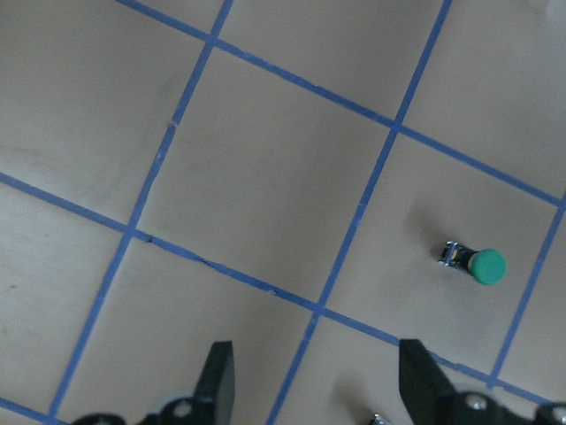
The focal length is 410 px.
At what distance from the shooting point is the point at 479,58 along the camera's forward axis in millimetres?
497

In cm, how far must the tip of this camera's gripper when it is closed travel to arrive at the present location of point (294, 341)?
34.6

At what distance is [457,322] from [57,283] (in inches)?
18.78

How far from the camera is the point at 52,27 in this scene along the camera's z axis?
45.7 centimetres

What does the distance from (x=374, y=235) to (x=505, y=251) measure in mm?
167

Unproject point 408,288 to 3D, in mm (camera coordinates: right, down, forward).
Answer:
(150, 92, 500)

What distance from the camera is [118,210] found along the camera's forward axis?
470mm

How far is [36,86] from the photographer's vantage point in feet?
1.503

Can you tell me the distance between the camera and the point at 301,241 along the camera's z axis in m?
0.488

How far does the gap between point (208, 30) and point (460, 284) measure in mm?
425

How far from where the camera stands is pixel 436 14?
49.1 cm

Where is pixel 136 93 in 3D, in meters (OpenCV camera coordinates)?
(-0.168, -0.135, 0.467)

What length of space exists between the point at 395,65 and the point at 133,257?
380 millimetres

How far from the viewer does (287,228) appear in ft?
1.596

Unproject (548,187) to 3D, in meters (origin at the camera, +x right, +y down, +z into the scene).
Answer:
(0.328, -0.031, 0.510)

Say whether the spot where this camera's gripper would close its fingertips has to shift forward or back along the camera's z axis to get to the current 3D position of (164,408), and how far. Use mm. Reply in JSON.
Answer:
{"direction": "back", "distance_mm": 51}

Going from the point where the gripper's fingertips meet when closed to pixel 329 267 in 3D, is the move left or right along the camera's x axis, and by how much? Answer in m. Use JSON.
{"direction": "right", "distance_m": 0.042}

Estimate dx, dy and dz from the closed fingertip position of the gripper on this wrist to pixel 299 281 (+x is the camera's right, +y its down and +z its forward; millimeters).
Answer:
(6, 24, 330)

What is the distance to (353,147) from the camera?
0.489 metres

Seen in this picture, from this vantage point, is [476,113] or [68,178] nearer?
[68,178]

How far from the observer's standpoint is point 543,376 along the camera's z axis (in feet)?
1.699

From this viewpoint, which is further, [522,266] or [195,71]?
[522,266]

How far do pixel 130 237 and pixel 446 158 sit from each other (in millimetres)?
385

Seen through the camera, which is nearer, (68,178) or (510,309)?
(68,178)

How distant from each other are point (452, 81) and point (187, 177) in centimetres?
33.7
